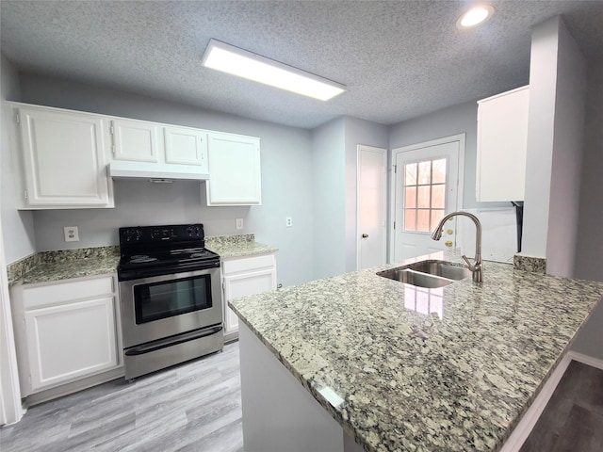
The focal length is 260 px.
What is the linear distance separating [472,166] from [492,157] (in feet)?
3.09

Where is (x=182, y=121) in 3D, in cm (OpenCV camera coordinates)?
(-123, -108, 266)

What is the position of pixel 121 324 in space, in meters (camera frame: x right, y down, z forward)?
(-1.37, 0.75, 1.96)

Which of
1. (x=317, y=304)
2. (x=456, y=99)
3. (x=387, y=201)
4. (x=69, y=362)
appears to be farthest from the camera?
(x=387, y=201)

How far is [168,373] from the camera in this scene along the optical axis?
2104 mm

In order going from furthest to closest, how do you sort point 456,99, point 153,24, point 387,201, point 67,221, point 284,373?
point 387,201, point 456,99, point 67,221, point 153,24, point 284,373

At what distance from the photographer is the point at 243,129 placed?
3.04m

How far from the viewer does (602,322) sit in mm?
2062

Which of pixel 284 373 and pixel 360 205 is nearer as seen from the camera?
pixel 284 373

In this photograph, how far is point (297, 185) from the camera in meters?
3.47

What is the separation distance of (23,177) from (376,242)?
3439 mm

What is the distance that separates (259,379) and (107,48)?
2.25 metres

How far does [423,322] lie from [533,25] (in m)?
1.94

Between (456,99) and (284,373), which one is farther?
(456,99)

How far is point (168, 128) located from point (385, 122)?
257cm

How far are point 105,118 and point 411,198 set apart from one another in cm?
324

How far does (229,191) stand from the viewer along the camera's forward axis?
2.67 metres

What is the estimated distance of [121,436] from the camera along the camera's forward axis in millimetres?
1535

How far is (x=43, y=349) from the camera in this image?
1.75 m

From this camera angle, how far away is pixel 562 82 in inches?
63.5

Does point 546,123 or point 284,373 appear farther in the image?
point 546,123

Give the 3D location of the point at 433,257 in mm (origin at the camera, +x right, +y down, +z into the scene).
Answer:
(987, 235, 1932)

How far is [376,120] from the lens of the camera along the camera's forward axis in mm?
3244
